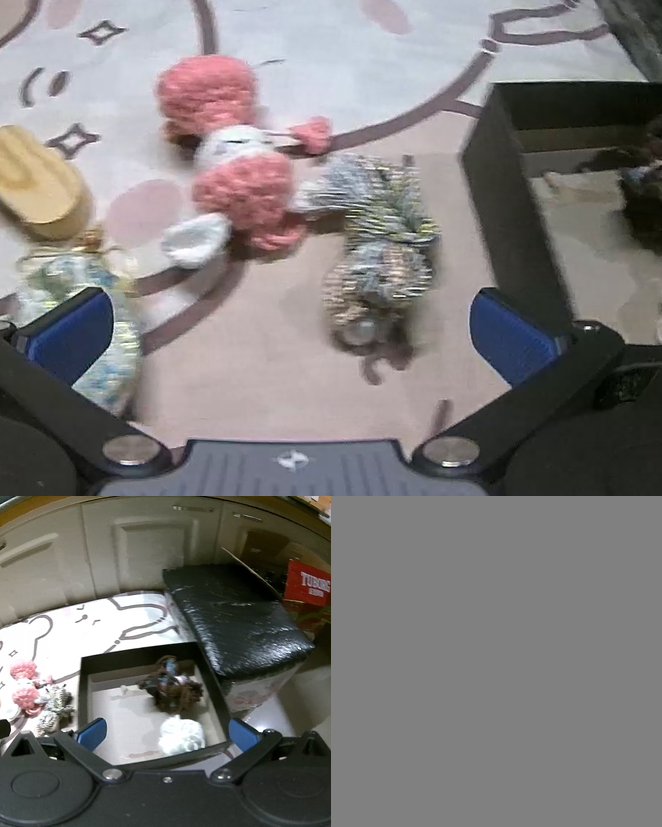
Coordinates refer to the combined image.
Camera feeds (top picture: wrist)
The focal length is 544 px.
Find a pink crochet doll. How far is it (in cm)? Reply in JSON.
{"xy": [235, 160], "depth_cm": 27.1}
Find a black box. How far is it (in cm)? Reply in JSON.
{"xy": [511, 218], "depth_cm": 26.4}
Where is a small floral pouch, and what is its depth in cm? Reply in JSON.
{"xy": [65, 272], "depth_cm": 25.1}
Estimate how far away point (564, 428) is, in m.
0.060
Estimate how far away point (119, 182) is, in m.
0.320
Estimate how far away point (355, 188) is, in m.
0.287
